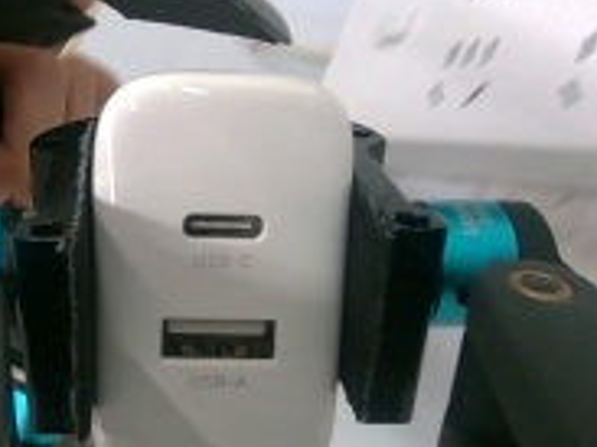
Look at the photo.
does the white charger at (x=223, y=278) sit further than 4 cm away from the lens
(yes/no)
yes
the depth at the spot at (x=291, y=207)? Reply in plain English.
It's roughly 9.7 cm from the lens.
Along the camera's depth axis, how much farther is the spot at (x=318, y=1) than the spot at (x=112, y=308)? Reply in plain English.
Close to 25.6 cm.
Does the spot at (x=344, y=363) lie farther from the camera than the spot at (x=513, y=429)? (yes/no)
yes
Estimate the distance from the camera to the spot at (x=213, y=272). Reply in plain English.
The spot at (x=213, y=272) sits about 9.7 cm away.
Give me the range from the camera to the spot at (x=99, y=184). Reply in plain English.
Looks like 9.3 cm.
